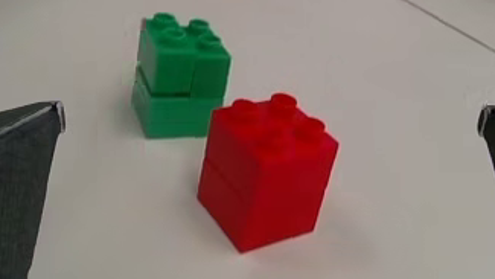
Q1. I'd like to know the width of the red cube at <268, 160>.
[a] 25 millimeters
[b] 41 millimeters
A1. [b] 41 millimeters

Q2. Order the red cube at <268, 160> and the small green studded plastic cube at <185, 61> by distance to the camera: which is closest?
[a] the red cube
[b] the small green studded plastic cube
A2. [a] the red cube

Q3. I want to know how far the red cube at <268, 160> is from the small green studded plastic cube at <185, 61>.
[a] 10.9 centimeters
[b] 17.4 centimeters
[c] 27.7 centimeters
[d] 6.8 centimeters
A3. [d] 6.8 centimeters

